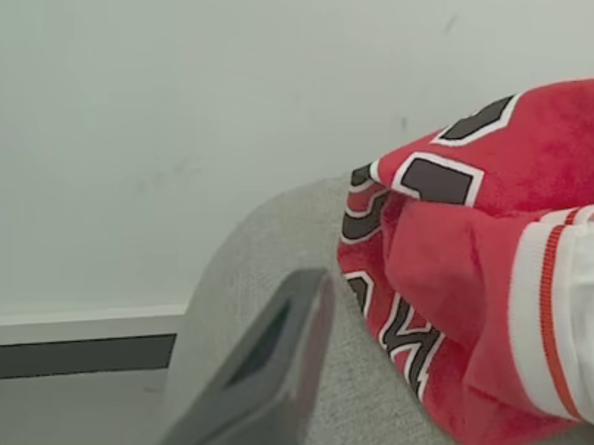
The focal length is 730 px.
How far does point (174, 276) lie from the point of view of this shot? No need to be exact.
approx. 68 cm
Determine whether point (557, 232) is located at a distance greater than 30 cm from the camera.
no
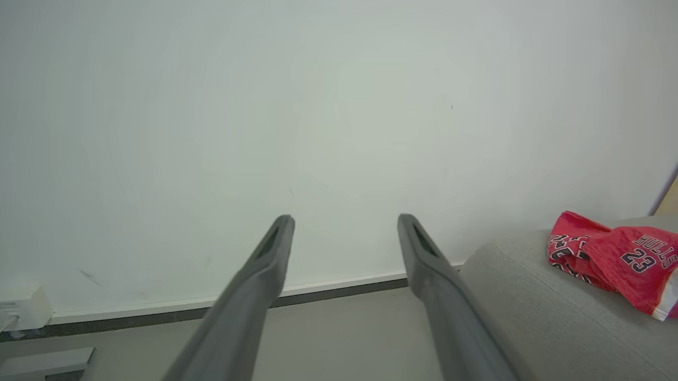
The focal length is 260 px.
How far does the seat at (529, 312) lie from the point of view of this shot? No need to be exact.
approx. 48 cm
Determine whether point (579, 114) is located at a distance greater than 40 cm from the camera.
yes
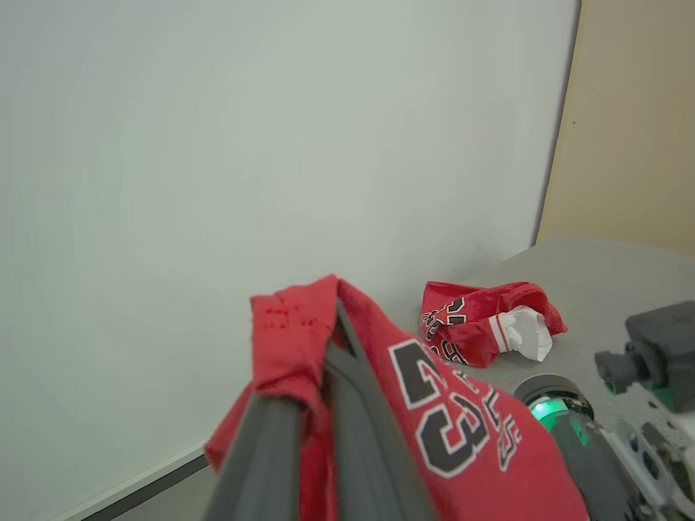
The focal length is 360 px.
How far does point (148, 332) lie from the point of view of this shot? No need to be exact.
approx. 59 cm
Determine whether the wall at (60, 217) is located at a distance greater than 29 cm from the camera.
yes
